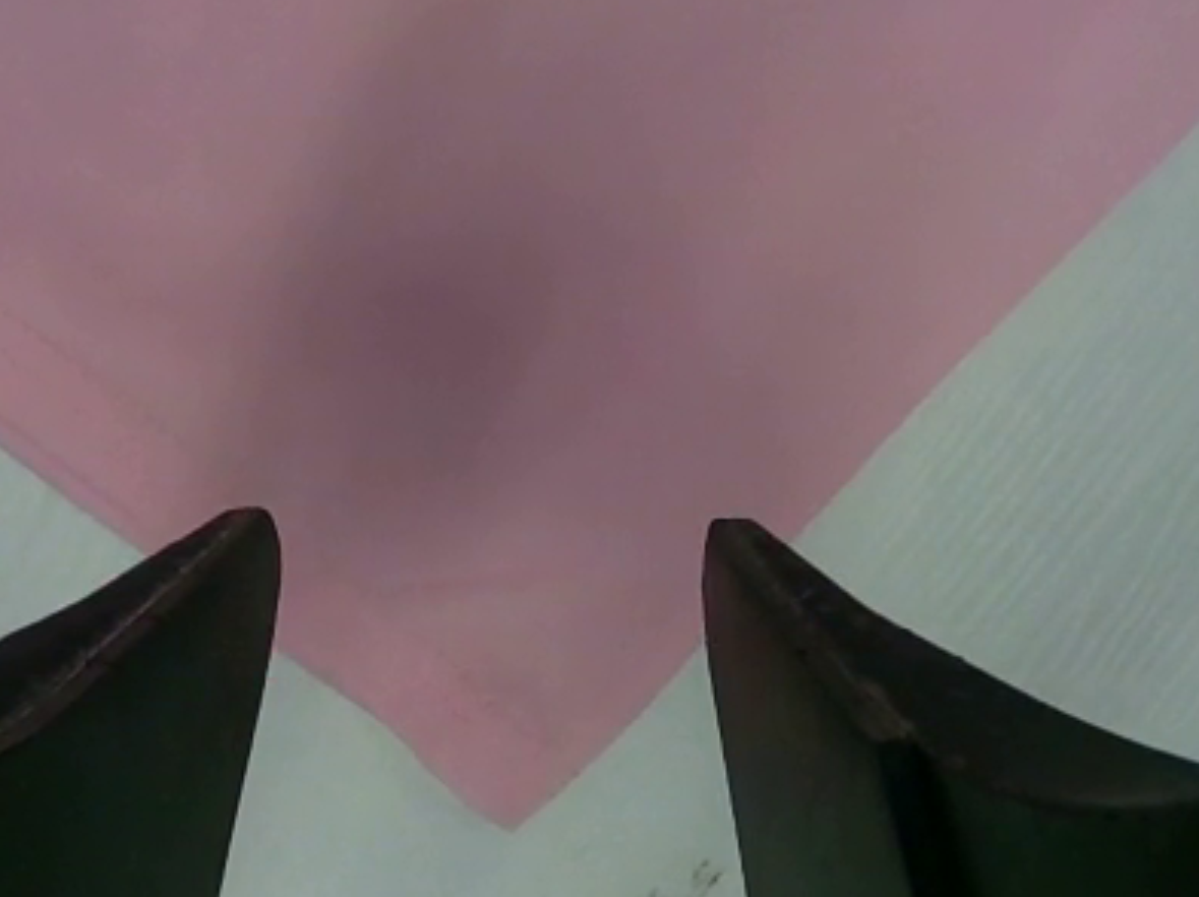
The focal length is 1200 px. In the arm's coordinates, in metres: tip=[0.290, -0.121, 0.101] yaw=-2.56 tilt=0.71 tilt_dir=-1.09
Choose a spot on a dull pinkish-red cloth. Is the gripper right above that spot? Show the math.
Dull pinkish-red cloth: at (462, 111)
Where the gripper would land: (470, 416)
Error right in the picture ~ -0.001 m
Error up in the picture ~ 0.056 m
Picture right, in the arm's axes = (cos(yaw), sin(yaw)) = (cos(-2.56), sin(-2.56)) = (-0.836, -0.549)
Picture up, in the arm's axes = (-sin(yaw), cos(yaw)) = (0.549, -0.836)
Move = error right * picture right + error up * picture up = -0.001 * (-0.836, -0.549) + 0.056 * (0.549, -0.836) = (0.032, -0.046) m
Goal = tip + move = (0.290, -0.121) + (0.032, -0.046) = (0.322, -0.167) m
Length of the move = sqrt(0.032**2 + (-0.046)**2) = 0.056 m
Lined up (within 0.02 m)? 0.056 >= 0.02, so no
